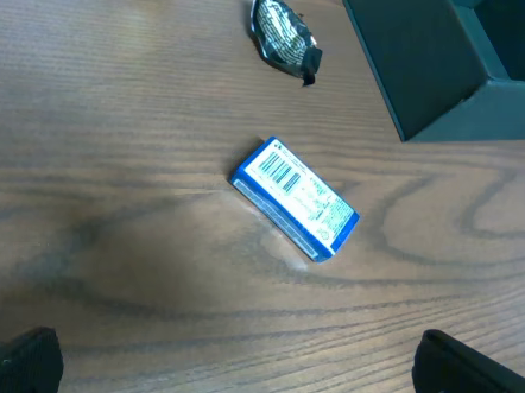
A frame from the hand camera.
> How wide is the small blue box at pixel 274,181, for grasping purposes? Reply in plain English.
The span of the small blue box at pixel 274,181 from edge to edge is 39 millimeters.
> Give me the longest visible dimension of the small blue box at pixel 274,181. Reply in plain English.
The overall length of the small blue box at pixel 274,181 works out to 75 millimeters.
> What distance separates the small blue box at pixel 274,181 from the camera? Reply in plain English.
The small blue box at pixel 274,181 is at a depth of 230 millimeters.
